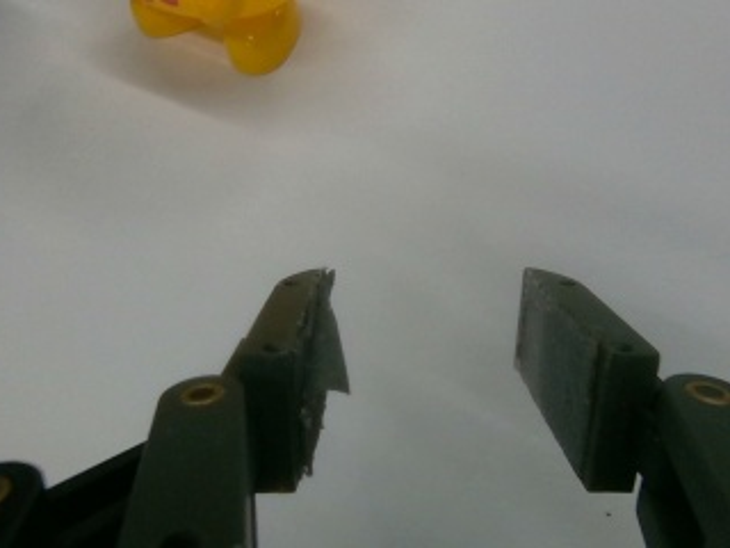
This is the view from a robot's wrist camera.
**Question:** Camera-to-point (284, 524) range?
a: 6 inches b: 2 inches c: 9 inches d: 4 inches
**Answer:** a

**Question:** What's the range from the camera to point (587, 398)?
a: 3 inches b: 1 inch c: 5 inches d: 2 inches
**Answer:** a

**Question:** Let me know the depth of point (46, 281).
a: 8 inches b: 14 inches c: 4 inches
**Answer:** a

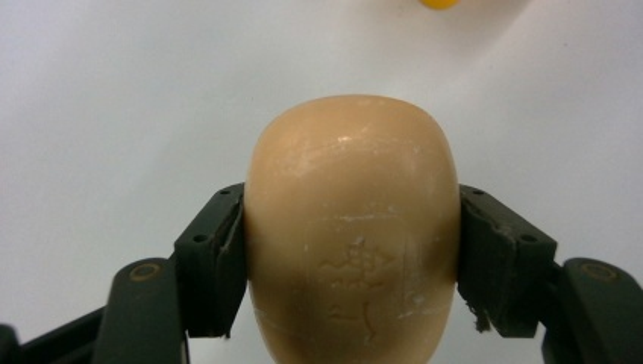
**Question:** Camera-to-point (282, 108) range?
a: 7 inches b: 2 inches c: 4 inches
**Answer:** a

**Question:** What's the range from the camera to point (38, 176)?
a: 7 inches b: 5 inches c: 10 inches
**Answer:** a

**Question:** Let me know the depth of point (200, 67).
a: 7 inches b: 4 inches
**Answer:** a

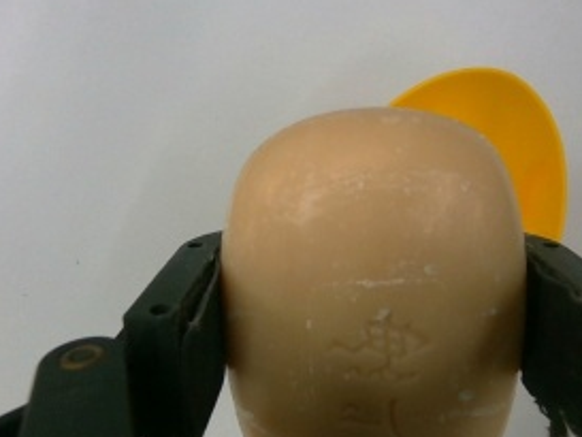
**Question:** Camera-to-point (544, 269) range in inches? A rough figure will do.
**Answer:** 3 inches.

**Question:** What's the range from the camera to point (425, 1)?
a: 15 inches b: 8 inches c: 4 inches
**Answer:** b

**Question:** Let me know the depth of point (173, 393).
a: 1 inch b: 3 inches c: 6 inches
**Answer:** b

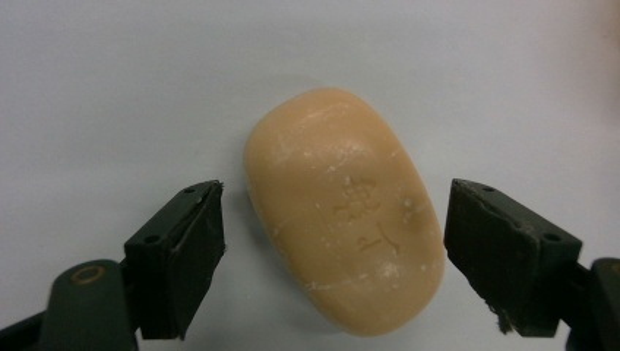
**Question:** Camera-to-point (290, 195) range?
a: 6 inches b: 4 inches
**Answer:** b

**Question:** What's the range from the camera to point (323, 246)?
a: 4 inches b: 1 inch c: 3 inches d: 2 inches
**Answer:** a

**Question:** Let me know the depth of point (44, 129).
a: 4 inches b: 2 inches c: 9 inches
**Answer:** a

